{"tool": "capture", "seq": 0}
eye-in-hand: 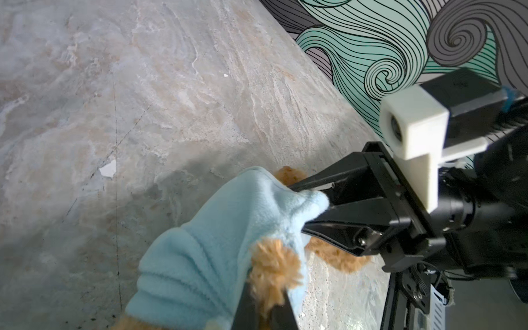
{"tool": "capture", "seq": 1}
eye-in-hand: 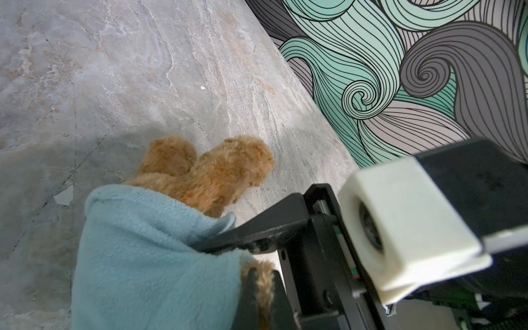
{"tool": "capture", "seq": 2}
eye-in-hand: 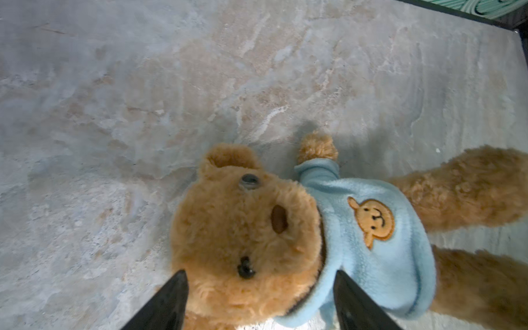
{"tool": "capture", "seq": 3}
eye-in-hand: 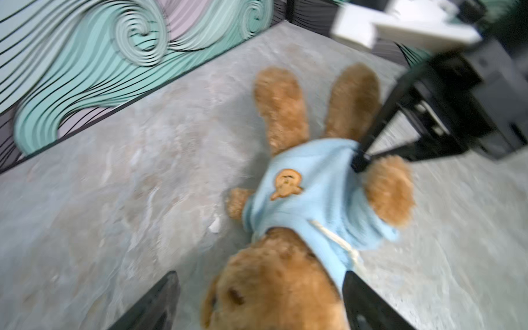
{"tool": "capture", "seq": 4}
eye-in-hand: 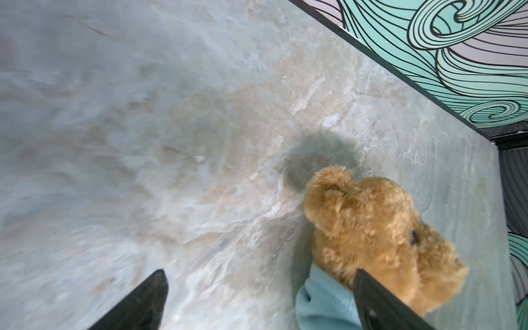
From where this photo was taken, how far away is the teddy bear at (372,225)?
15.7 centimetres.
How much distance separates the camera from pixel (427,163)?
35.7 centimetres.
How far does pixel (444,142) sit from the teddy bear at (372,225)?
37.5 centimetres.
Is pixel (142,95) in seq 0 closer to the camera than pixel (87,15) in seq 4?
No.
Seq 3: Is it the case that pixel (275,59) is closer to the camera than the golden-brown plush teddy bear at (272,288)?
No.
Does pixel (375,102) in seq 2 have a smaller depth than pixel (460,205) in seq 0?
No.
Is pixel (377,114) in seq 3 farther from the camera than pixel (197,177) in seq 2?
No.
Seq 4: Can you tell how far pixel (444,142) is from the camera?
39.8 centimetres.
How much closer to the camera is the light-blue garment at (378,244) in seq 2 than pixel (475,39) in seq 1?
27.7 centimetres.
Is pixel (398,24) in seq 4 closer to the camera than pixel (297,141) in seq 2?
No.
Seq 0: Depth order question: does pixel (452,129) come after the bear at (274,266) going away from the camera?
Yes.
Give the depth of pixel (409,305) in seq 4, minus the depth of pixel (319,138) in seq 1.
-38.0 centimetres.
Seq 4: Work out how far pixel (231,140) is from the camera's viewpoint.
19.2 centimetres.
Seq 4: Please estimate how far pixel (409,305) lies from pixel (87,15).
32.5 centimetres.
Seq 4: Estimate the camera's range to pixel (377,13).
30.1 centimetres.
